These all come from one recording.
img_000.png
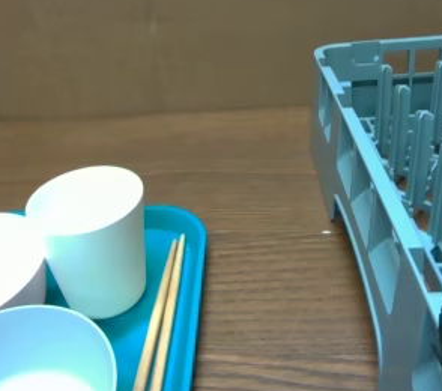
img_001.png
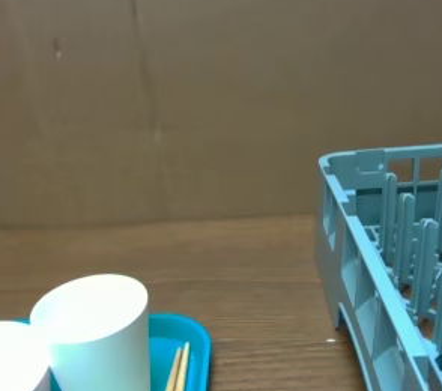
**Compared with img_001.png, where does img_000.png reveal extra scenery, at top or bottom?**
bottom

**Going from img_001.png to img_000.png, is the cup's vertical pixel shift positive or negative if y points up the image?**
positive

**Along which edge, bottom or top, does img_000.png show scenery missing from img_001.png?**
bottom

